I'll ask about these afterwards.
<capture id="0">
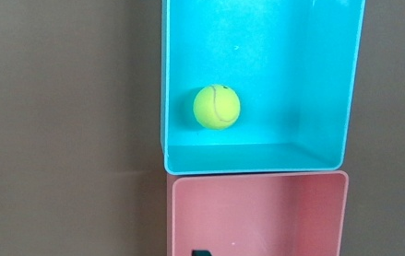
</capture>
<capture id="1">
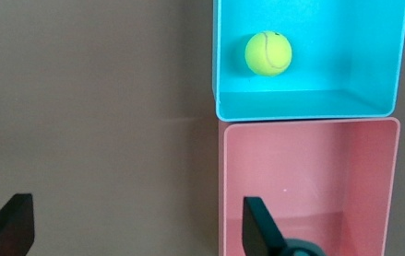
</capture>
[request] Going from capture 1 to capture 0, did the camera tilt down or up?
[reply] up
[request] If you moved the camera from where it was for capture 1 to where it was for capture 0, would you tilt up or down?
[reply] up
